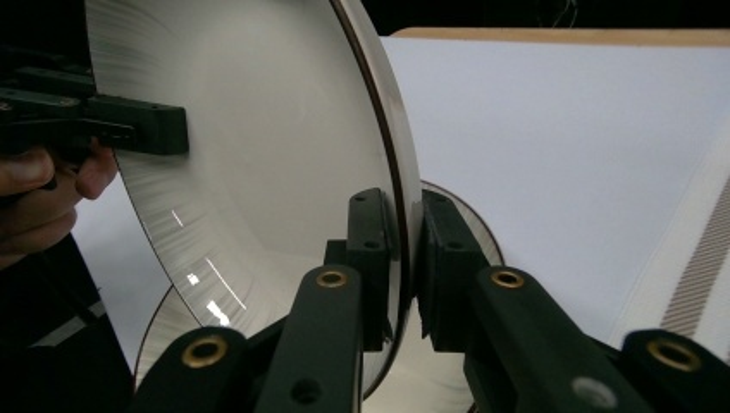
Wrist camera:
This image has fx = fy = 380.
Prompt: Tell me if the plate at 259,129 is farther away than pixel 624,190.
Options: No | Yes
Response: No

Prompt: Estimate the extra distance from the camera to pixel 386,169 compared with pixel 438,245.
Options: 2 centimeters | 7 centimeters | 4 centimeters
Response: 4 centimeters

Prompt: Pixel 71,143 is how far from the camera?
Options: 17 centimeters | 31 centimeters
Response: 17 centimeters

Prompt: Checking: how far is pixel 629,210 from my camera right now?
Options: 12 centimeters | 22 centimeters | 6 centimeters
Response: 22 centimeters

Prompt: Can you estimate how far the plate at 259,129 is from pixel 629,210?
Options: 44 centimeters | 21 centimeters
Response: 21 centimeters

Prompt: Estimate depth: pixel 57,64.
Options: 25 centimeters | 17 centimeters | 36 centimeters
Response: 17 centimeters

